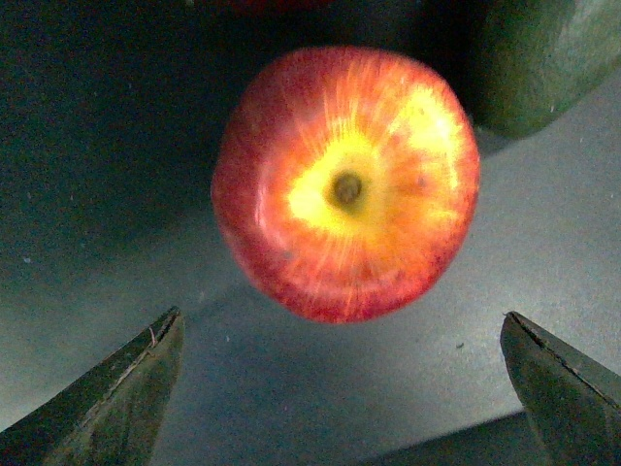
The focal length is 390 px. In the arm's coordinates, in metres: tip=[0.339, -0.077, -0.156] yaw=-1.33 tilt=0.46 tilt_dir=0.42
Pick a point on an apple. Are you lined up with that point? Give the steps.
Apple: at (346, 183)
Where the gripper would land: (341, 324)
Error right in the image ≈ 0.001 m
Error up in the image ≈ 0.036 m
Image right, in the arm's axes = (cos(yaw), sin(yaw)) = (cos(-1.33), sin(-1.33)) = (0.238, -0.971)
Image up, in the arm's axes = (-sin(yaw), cos(yaw)) = (0.971, 0.238)
Move = error right × image right + error up × image up = 0.001 × (0.238, -0.971) + 0.036 × (0.971, 0.238) = (0.035, 0.008) m
Target = tip + move = (0.339, -0.077) + (0.035, 0.008) = (0.374, -0.069) m
Length of the move = √(0.035² + 0.008²) = 0.036 m
Lined up (within 0.02 m)? 0.036 ≥ 0.02, so no
